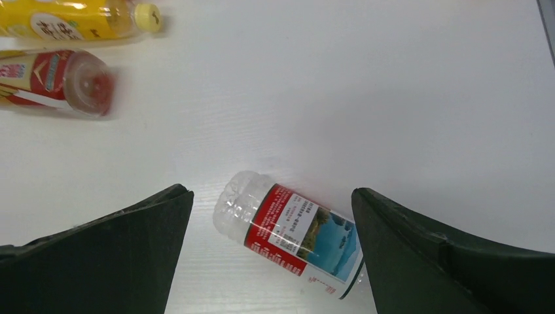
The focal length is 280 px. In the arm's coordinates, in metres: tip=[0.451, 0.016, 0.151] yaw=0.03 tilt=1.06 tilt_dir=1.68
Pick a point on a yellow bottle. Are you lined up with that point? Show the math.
Yellow bottle: at (54, 19)
Spot straight below the gripper: (287, 196)
Offset right in the picture: about -0.257 m
Offset up in the picture: about 0.193 m
Picture right, in the arm's axes = (cos(yaw), sin(yaw)) = (cos(0.03), sin(0.03)) = (1.000, 0.030)
Picture up, in the arm's axes = (-sin(yaw), cos(yaw)) = (-0.030, 1.000)
Move = offset right * picture right + offset up * picture up = -0.257 * (1.000, 0.030) + 0.193 * (-0.030, 1.000) = (-0.263, 0.185) m
Target = tip + move = (0.451, 0.016) + (-0.263, 0.185) = (0.188, 0.201) m
Length of the move = sqrt((-0.263)^2 + 0.185^2) = 0.322 m
Lined up (within 0.02 m)? 0.322 >= 0.02, so no
